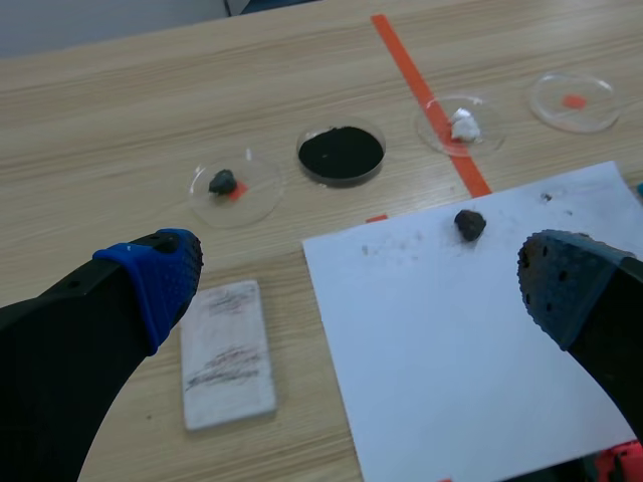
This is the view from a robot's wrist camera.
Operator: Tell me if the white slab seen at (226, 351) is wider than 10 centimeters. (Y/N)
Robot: N
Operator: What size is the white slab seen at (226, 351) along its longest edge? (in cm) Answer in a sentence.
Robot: The span of the white slab seen at (226, 351) along its longest direction is 9.9 centimeters.
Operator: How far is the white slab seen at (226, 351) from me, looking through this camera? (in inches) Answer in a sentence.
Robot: The white slab seen at (226, 351) is at a depth of 11.1 inches.
